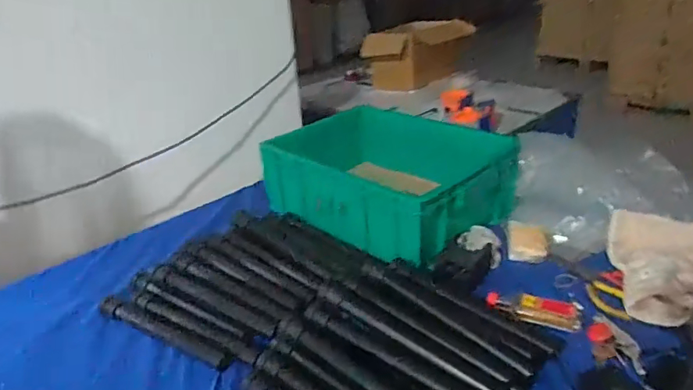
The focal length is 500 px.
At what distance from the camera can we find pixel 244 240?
2.701 ft

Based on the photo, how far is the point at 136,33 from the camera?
45.72 inches

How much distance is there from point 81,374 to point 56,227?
56.5 centimetres

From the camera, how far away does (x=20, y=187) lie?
3.478ft

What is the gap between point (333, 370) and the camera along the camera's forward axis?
610 mm

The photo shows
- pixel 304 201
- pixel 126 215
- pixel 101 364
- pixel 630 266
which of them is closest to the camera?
pixel 101 364

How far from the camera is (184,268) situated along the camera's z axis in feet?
2.584

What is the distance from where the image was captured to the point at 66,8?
1.073 metres

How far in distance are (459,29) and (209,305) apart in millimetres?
1326

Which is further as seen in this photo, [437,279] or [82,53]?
[82,53]

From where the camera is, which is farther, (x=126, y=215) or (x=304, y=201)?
(x=126, y=215)

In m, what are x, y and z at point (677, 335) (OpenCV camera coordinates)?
(0.435, 0.185, 0.668)

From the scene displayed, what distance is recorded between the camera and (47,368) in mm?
679

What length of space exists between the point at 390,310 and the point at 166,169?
2.671 ft

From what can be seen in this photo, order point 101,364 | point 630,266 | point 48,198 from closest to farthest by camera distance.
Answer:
point 101,364
point 630,266
point 48,198

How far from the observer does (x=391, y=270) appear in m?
0.740

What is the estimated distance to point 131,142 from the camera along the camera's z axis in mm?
1194

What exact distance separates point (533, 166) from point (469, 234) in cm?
30.2

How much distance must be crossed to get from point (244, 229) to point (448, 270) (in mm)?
339

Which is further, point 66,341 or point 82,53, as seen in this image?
point 82,53

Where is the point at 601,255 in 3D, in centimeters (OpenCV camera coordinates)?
(41.9, 10.0, 83.6)

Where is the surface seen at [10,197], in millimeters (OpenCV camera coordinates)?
(-714, 5, 1048)

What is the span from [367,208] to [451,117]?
706mm
